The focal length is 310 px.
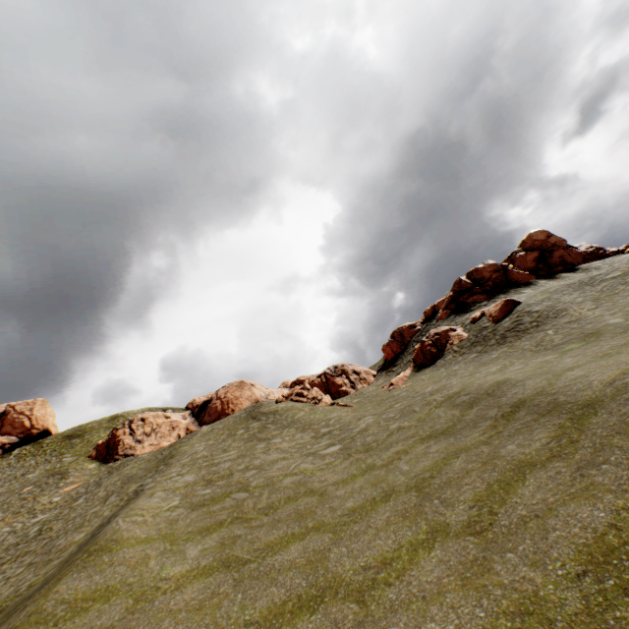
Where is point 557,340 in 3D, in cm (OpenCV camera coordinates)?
(1453, 156, 1878)

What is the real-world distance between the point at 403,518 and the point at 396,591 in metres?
2.67

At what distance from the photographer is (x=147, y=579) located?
10.3 m

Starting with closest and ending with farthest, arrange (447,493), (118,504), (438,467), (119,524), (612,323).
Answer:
(447,493) → (438,467) → (119,524) → (612,323) → (118,504)

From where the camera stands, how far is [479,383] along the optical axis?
1744 cm

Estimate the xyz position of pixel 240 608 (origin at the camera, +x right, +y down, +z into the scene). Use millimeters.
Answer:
(-1872, 7425, 7934)

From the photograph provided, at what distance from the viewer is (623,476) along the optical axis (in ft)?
21.4

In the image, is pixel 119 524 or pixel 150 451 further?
pixel 150 451

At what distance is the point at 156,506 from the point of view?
1667cm

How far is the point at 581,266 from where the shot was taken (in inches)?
1478

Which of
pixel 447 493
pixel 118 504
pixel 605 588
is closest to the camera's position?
pixel 605 588

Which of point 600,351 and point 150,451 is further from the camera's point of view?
point 150,451

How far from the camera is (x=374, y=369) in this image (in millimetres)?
53688

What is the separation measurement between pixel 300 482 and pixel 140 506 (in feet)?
29.1

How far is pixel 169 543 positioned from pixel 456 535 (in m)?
11.1

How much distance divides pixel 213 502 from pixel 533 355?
19.6 meters

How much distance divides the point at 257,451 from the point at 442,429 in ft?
45.8

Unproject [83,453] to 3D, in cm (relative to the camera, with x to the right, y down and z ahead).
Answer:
(-3539, 2127, 4809)

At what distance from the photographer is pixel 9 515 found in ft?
95.1

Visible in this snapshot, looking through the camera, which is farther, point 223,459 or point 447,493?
point 223,459

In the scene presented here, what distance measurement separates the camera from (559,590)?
517 centimetres

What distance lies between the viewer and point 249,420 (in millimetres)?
32812

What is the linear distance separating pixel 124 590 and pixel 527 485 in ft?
40.3
